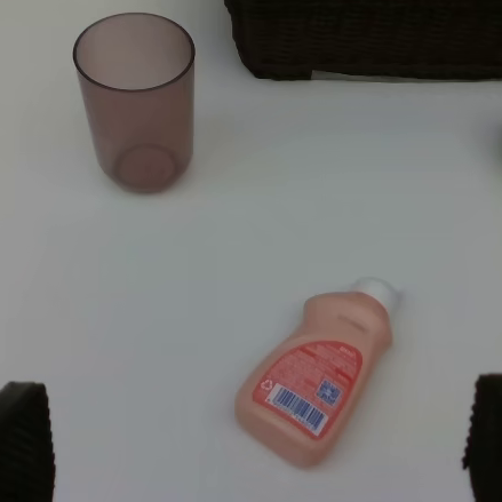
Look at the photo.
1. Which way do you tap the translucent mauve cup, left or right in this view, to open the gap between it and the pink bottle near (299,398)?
left
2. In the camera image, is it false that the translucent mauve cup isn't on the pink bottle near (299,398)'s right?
no
